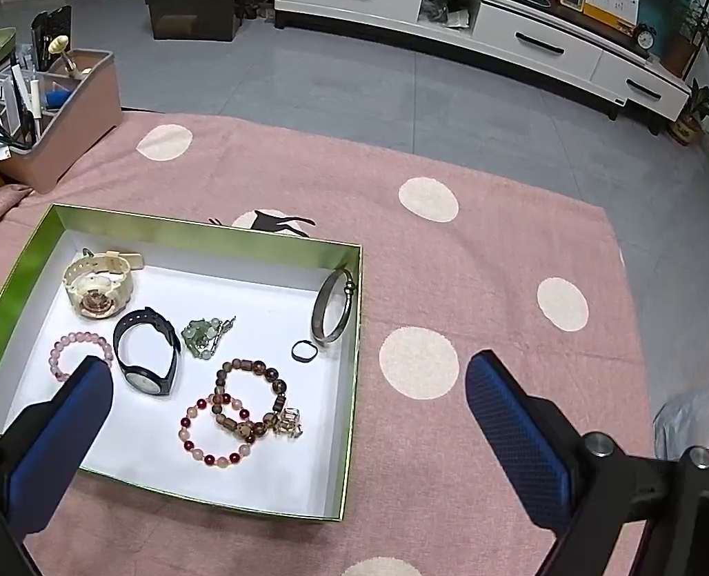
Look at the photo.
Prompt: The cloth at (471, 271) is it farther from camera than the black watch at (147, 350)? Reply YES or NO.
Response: YES

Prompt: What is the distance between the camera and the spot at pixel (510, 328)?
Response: Roughly 40.3 centimetres.

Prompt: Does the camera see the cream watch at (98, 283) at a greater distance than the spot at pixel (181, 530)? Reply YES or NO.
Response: YES

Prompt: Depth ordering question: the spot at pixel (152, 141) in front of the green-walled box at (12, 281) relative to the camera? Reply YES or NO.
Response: NO

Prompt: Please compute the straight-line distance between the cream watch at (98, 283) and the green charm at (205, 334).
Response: I'd say 10.0 centimetres.

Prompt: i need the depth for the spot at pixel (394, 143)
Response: Roughly 125.3 centimetres.

